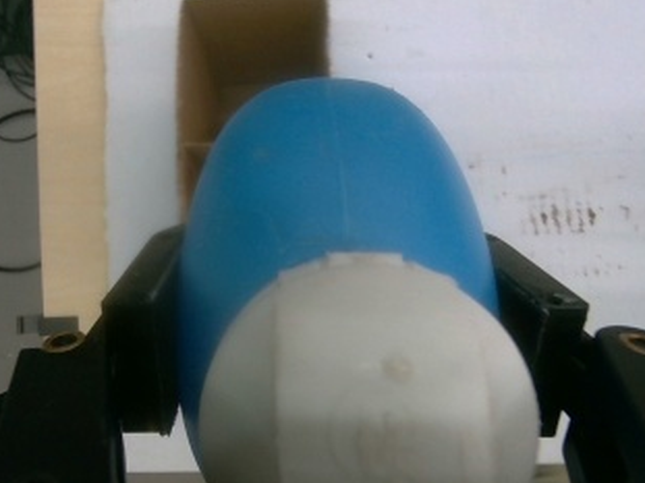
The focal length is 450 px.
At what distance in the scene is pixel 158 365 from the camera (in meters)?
0.073

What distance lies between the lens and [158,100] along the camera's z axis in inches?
17.76

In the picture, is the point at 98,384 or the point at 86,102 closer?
the point at 98,384

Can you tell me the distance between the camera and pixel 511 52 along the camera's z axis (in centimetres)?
46.3

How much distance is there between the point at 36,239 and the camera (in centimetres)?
110.0

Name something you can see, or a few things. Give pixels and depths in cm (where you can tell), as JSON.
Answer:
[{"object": "box", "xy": [254, 54], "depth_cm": 37.1}, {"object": "white cap", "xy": [368, 396]}, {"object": "bottle", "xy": [337, 229]}]

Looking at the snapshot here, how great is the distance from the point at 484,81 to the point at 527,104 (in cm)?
4.8

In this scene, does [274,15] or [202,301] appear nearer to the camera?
[202,301]

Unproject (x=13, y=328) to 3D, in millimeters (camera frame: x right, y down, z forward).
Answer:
(-808, 229, 1099)

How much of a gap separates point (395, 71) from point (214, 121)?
0.626 ft

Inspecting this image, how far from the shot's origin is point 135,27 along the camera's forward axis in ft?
1.485

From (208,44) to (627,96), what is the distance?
1.325ft

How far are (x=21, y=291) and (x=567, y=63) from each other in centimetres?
124.2

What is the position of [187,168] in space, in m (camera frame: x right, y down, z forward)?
(-0.091, -0.049, 0.296)

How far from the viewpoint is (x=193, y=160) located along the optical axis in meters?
0.303

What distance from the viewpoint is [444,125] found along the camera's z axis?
45.9 cm

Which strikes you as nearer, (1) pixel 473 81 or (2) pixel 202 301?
(2) pixel 202 301

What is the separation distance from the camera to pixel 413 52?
45.9cm
